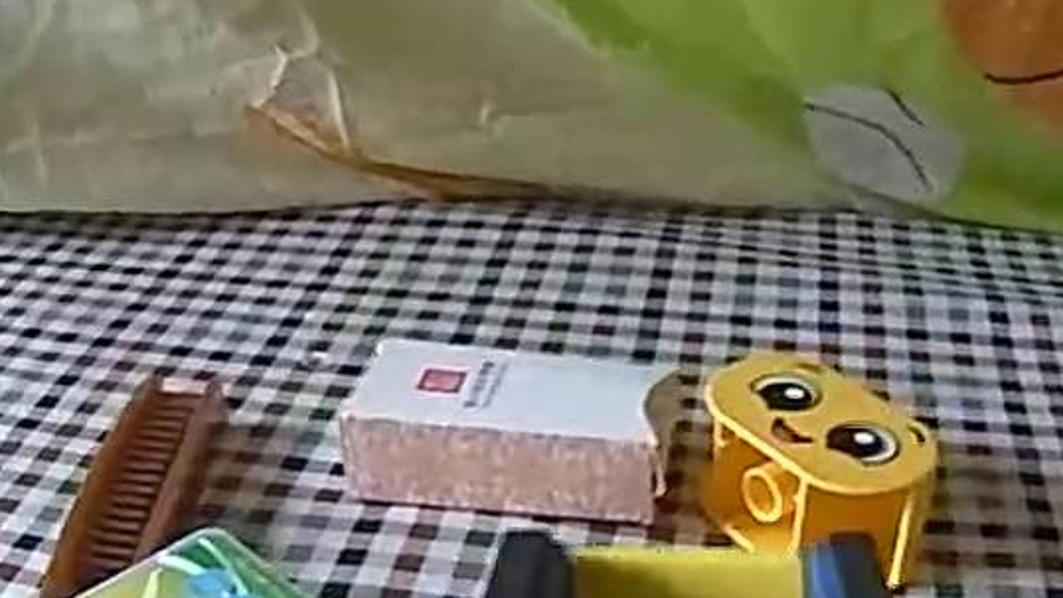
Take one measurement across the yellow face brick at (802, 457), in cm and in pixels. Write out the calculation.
Actual size ≈ 5.6 cm
Endpoints: (708, 434), (935, 489)
Size in the image = √((935 - 708)² + (489 - 434)²) = 234 px
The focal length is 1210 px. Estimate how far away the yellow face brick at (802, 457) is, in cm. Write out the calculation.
Distance from the camera = focal length × actual size / size in the image = 1210 × 5.6 / 234 = 29.0 cm
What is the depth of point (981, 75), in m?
0.396
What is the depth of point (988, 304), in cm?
39.9
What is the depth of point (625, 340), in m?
0.376
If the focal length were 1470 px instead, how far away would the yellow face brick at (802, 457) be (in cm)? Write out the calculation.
Distance from the camera = focal length × actual size / size in the image = 1470 × 5.6 / 234 = 35.2 cm
